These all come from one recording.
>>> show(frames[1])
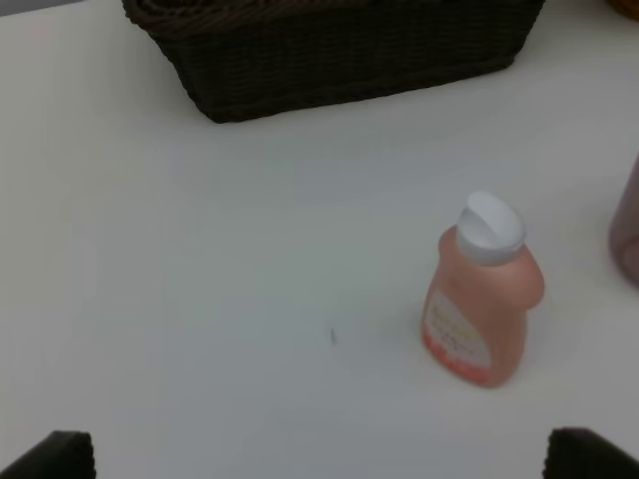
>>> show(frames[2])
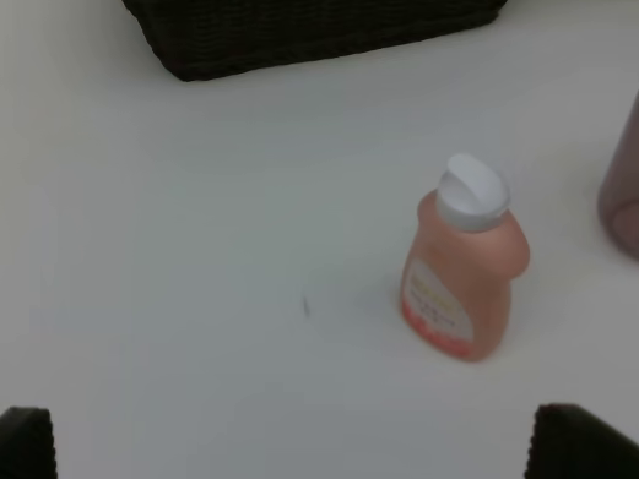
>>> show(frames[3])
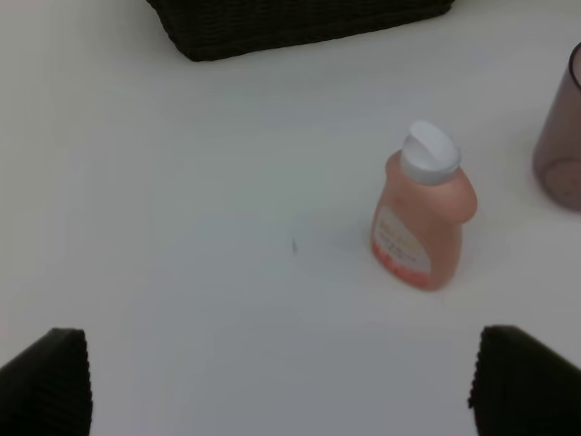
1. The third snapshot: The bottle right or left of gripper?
Right
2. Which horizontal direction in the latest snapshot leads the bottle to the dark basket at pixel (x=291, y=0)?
Left
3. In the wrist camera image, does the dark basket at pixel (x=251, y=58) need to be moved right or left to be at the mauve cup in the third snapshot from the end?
Right
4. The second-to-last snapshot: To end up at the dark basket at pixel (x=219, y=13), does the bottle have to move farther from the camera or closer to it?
Farther
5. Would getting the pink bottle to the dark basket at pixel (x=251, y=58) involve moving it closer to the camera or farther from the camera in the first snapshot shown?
Farther
